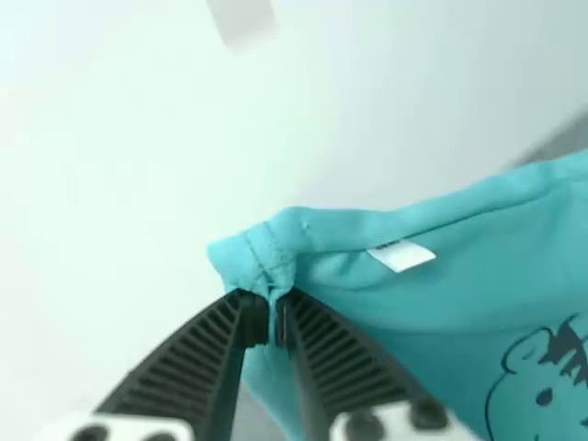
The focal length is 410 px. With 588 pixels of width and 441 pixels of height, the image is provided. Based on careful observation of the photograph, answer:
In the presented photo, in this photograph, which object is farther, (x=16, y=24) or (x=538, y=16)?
(x=538, y=16)

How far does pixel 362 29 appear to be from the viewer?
1.391 feet

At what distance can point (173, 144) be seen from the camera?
0.42m

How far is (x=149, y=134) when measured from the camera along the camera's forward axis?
407mm

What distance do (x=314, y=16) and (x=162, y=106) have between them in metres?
0.17

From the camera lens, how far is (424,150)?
47.1cm

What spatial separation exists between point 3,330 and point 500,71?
595mm

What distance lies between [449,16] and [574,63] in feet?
0.55

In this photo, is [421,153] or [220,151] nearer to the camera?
[220,151]

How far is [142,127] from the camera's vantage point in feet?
1.32

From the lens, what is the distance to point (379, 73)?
438 millimetres

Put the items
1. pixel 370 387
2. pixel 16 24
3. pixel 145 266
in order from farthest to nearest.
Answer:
pixel 145 266, pixel 16 24, pixel 370 387

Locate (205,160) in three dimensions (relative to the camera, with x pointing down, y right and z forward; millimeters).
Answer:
(-63, -90, 427)

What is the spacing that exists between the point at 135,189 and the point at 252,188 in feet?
0.39

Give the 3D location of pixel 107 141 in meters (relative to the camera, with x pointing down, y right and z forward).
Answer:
(-0.076, -0.177, 0.395)

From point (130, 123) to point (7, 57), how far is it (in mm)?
108

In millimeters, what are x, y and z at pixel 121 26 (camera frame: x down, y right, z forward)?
(-172, -151, 367)

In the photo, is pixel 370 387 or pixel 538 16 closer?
pixel 370 387

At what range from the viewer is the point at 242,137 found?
16.79 inches

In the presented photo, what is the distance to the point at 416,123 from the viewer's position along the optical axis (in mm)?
462

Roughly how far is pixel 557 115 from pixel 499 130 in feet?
0.26

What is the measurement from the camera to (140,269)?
0.44 meters

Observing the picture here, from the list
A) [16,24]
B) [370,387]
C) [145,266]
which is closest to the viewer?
[370,387]
